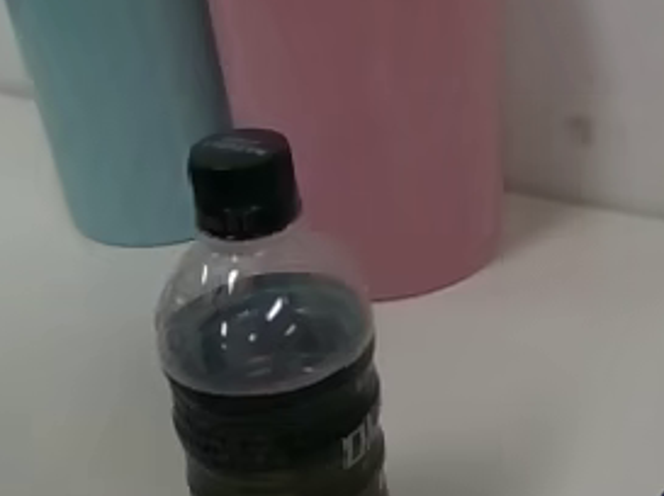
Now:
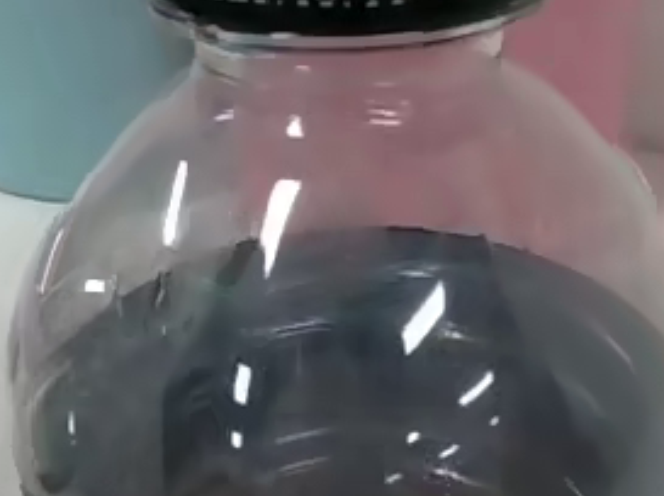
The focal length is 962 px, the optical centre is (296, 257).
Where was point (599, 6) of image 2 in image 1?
[458, 123]
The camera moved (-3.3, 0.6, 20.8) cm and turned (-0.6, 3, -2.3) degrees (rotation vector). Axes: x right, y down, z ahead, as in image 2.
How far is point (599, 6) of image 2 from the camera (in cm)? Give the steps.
In image 1: (458, 123)
Lens distortion: small
Without the rotation = (458, 123) rotated by (0.6, -3, 2.3) degrees = (412, 119)
Disparity in x = 412 - 599 = -187 px
Pixels from centre = 412 - 296 = 116 px
Depth = (focal length * move right - pixels from centre * move ahead) / disparity = (962 * (-3.3) - 116 * 20.8) / (-187) = (-3174.6 - 2412.8) / (-187) = -5587.4 / (-187) = 29.9 cm
